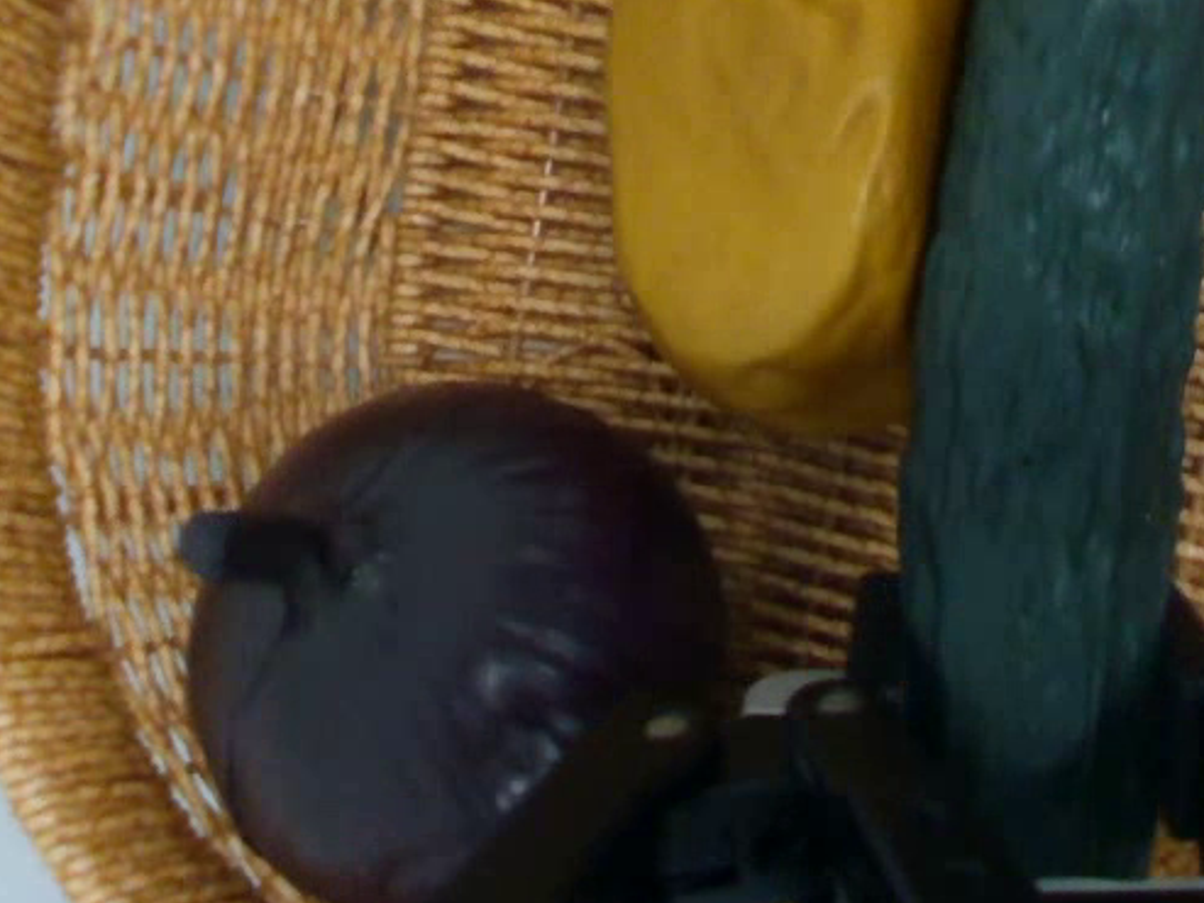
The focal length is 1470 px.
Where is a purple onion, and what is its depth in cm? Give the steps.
Location: (440, 633)
Edge pixels: (218, 780), (641, 449)
Apparent span = sqrt((641 - 218)**2 + (780 - 449)**2) = 537 px
Actual span ~ 7.6 cm
Depth = focal length * actual span / apparent span = 1470 * 7.6 / 537 = 20.8 cm
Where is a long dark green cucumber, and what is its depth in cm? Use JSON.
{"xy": [1063, 313], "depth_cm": 15.6}
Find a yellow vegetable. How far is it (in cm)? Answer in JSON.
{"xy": [772, 142], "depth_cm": 19.9}
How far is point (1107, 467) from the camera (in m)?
0.16
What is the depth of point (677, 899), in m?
0.14
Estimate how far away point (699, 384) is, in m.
0.21
